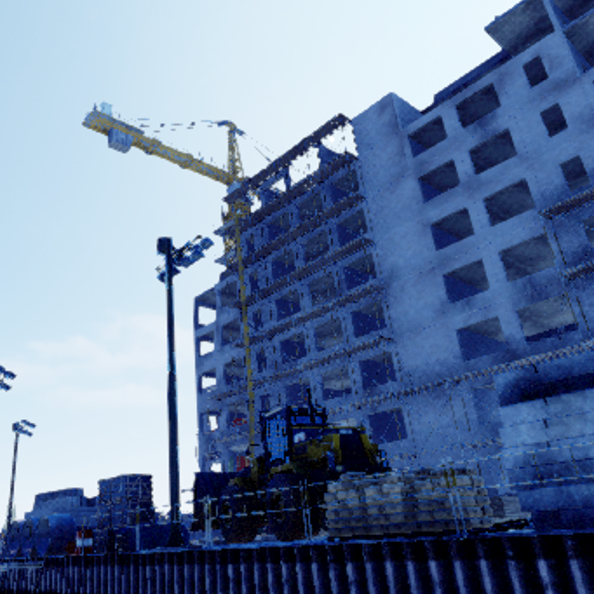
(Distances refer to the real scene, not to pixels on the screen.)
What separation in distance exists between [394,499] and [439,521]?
3.49 feet

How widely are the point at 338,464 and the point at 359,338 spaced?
27.3 metres

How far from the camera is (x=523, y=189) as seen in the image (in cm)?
3954

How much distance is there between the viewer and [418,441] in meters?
38.6

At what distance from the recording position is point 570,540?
962 cm

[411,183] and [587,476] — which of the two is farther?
[411,183]

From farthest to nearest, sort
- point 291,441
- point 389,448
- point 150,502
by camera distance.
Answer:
point 389,448 → point 150,502 → point 291,441

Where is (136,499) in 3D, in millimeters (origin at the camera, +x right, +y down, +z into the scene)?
(-6225, 7722, 20945)

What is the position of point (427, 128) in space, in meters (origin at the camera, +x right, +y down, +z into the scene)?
(9.87, -13.25, 44.80)

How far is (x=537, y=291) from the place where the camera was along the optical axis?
35365mm

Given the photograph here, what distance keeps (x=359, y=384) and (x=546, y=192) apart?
17.9 meters

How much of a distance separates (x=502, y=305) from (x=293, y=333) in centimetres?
1799

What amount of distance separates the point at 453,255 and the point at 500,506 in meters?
17.3

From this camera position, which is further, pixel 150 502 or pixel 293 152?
pixel 293 152

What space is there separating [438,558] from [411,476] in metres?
2.48

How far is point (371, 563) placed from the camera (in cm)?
1195

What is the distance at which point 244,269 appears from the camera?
180ft

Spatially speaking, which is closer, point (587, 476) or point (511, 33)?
point (587, 476)

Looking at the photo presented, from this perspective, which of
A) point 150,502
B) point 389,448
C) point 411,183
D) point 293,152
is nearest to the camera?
point 150,502

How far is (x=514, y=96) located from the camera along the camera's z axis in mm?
38934

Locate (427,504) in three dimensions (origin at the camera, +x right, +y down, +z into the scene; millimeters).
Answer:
(2704, 4428, 12559)

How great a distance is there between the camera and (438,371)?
38.7 meters

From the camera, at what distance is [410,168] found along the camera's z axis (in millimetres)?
43682
